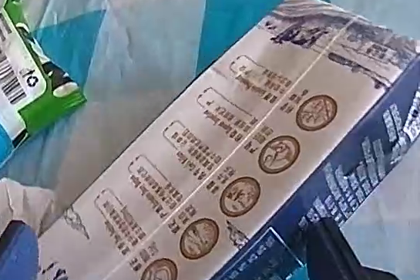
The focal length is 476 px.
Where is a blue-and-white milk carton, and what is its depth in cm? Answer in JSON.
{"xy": [236, 181], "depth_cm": 12.0}
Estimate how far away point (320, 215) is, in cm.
12.1
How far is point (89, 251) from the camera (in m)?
0.13
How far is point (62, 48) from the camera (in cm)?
23.5
